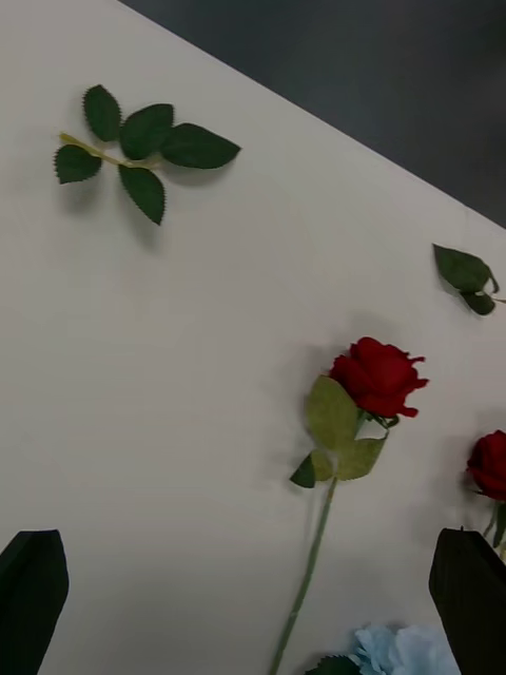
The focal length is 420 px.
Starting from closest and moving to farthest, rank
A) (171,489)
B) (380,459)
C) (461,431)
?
1. (171,489)
2. (380,459)
3. (461,431)

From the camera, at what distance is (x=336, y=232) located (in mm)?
404

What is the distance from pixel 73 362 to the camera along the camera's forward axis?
0.294 metres

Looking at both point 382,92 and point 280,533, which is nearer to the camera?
point 280,533

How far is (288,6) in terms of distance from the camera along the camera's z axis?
1314mm

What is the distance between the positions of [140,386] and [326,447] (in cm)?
17.0

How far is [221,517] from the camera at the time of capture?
33.9 cm

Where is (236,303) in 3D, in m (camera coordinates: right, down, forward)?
(-0.012, -0.029, 0.353)

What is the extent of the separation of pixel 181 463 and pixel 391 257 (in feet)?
0.964

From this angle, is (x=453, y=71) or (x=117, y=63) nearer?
(x=117, y=63)

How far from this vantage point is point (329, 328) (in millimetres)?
395

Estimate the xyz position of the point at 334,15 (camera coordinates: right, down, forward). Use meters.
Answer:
(0.286, -1.100, 1.392)

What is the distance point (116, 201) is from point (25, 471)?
20.3 centimetres

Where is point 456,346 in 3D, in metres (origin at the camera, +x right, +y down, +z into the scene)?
(0.237, 0.010, 0.474)

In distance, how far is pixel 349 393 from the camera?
1.168 ft

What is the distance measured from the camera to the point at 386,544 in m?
0.415

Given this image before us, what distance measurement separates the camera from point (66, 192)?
297mm

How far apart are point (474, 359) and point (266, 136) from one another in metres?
0.346

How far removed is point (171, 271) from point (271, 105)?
0.613 ft

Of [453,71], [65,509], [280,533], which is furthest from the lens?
[453,71]

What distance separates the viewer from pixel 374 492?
1.351 feet

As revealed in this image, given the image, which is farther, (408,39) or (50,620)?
(408,39)
